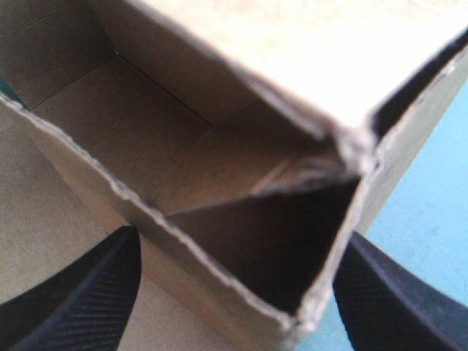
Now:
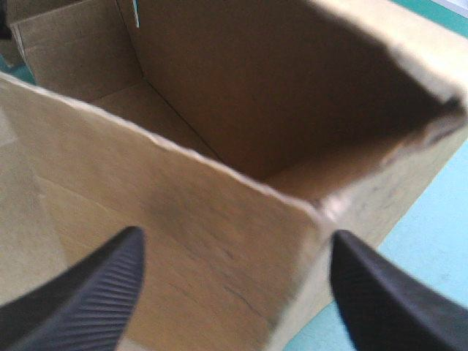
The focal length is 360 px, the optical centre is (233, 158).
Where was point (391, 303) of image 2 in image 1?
on the gripper
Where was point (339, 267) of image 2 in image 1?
on the gripper
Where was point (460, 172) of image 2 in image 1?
[444, 120]
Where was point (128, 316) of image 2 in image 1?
on the gripper
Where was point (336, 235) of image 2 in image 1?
on the gripper
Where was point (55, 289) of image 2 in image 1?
on the gripper
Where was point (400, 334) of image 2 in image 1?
on the gripper
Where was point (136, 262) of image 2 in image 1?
on the gripper
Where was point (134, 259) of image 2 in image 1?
on the gripper
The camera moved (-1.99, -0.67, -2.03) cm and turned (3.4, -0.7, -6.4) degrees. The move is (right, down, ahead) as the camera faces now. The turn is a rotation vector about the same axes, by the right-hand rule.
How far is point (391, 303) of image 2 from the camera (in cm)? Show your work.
In image 1: it moves with the camera, so can't triangulate
Depth by eye ~ 8.1 cm
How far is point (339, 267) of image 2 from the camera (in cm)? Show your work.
In image 1: it moves with the camera, so can't triangulate
Depth by eye ~ 11.3 cm
